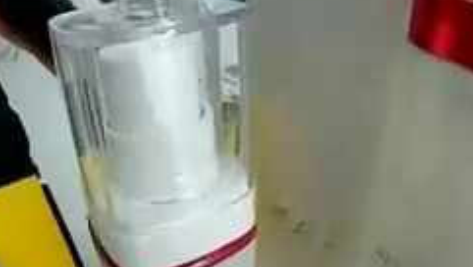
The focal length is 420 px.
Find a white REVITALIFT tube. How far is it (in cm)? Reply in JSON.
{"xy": [156, 118], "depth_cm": 5.7}
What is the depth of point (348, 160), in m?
0.083
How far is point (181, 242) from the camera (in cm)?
6.6
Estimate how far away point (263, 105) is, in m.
0.099
